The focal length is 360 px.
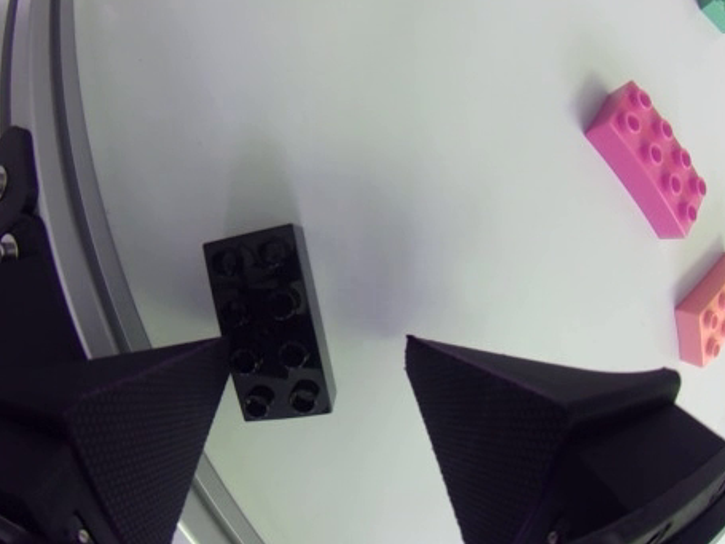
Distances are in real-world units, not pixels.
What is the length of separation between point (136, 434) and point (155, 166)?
0.110 metres

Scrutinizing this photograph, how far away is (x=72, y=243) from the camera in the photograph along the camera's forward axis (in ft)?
0.330

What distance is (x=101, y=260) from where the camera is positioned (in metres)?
0.116

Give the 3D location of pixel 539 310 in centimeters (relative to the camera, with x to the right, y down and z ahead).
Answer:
(6.9, 1.6, 13.0)

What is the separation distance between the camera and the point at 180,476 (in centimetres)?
7.9

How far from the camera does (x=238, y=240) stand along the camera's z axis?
111 mm

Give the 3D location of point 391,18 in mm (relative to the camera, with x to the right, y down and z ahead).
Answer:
(14, -103, 122)

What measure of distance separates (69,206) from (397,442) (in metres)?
0.158

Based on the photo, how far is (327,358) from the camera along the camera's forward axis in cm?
12.2

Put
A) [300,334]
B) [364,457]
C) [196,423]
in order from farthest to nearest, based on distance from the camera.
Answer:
[364,457] > [300,334] > [196,423]

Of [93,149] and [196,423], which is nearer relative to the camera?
[196,423]

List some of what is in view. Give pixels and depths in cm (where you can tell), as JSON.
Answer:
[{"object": "black brick", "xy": [271, 321], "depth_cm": 11.2}, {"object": "pink brick", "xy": [649, 136]}, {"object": "orange brick", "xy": [716, 307]}, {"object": "green brick", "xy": [716, 3]}]

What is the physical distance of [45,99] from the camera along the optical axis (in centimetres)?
9.5

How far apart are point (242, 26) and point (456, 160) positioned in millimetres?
105

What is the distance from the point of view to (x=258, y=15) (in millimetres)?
122

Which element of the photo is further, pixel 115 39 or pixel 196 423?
pixel 115 39

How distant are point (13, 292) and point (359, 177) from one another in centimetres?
12.4

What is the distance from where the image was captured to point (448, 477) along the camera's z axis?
0.091 meters
